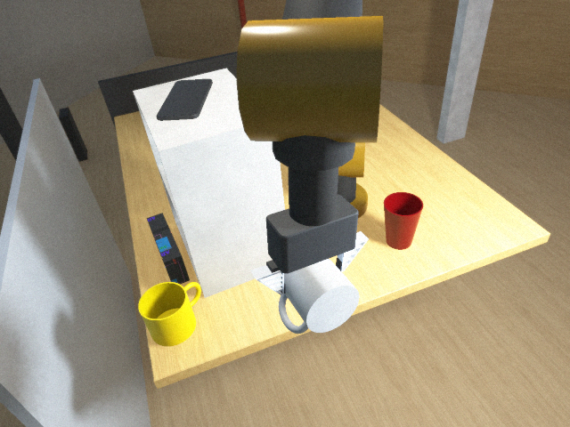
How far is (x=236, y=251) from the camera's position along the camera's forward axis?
88.4 centimetres

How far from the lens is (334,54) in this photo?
34.4 cm

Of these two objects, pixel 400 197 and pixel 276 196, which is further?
pixel 400 197

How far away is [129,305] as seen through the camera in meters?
1.856

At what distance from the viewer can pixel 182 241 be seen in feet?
3.503

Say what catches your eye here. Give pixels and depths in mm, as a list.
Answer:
- phone (185, 100): 810 mm
- mug (165, 306): 891 mm
- box (168, 249): 932 mm

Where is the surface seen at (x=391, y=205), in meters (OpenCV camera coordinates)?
(0.241, -0.017, 0.979)

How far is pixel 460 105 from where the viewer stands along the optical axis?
2664 millimetres

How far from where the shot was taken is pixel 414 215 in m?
0.907

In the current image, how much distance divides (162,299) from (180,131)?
0.352 metres

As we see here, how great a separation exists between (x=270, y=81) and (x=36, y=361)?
720 mm

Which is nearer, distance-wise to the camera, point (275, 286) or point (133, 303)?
point (275, 286)

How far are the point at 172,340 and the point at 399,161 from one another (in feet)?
2.626

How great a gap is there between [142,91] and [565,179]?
7.974ft

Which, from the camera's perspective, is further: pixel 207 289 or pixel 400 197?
pixel 400 197

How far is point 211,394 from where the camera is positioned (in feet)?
5.329

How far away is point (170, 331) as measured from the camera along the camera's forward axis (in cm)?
81.0

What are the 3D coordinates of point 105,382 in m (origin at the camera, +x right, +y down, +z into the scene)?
(-0.485, 0.456, 1.168)
